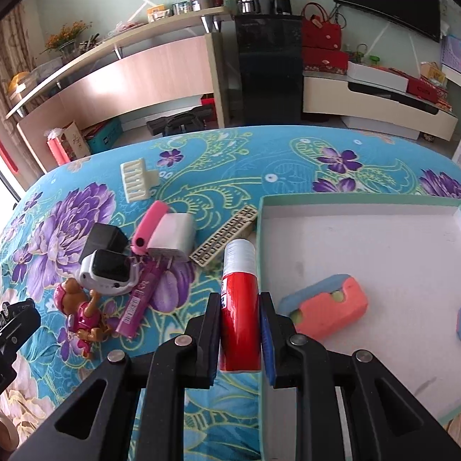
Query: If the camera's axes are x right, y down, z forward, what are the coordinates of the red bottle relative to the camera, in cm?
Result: (0.1, 2.5, 10.4)
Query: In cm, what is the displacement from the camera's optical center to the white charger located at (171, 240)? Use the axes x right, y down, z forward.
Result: (-6.0, -0.3, 19.5)
